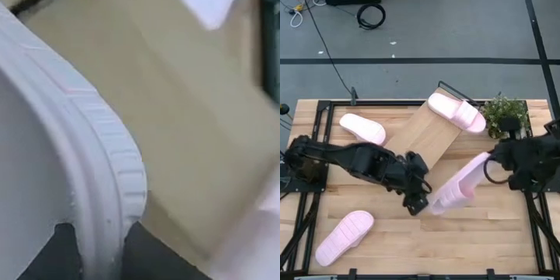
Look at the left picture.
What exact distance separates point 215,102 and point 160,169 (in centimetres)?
11.0

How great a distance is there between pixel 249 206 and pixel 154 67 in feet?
0.575

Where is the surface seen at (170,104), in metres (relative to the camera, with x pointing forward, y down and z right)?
(0.417, -0.036, 0.030)

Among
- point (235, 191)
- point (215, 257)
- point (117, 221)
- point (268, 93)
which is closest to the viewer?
point (117, 221)

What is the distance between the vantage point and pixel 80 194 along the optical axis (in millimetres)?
86

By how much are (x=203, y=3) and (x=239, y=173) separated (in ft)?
0.951

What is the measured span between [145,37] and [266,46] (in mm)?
361

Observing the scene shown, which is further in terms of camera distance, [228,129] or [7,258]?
[228,129]

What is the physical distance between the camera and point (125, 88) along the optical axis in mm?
397

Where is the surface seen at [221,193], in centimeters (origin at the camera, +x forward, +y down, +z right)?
(41.2, 5.5, 8.1)

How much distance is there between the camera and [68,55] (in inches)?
14.86

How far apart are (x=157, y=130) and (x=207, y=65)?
108 mm

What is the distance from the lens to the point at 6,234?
120mm

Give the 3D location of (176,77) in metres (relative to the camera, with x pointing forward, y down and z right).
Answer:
(0.432, -0.066, 0.037)

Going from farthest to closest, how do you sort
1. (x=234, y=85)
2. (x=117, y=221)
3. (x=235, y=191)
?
(x=234, y=85) > (x=235, y=191) > (x=117, y=221)

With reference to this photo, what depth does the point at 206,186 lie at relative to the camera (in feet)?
1.330

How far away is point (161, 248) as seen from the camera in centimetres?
8.8

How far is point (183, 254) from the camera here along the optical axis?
1.267 ft

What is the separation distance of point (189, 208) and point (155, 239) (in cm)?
30.1

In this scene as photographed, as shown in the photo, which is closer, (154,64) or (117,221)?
(117,221)

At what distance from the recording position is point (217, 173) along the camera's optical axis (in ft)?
1.371

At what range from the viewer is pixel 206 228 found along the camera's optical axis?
0.390 meters
